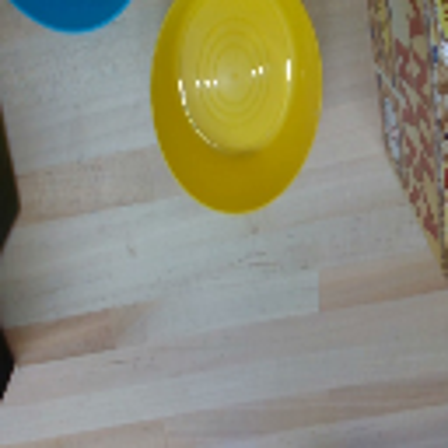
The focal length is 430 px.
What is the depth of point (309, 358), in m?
0.427
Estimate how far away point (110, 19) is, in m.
0.292
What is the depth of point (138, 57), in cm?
32.3
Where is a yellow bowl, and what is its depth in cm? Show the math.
Pixel: (236, 85)
Edges: (155, 106), (320, 106)
Span in pixels = 320 - 155 = 165 px
Physical span: about 11.8 cm
Distance = focal length * physical span / span in pixels = 430 * 11.8 / 165 = 30.8 cm
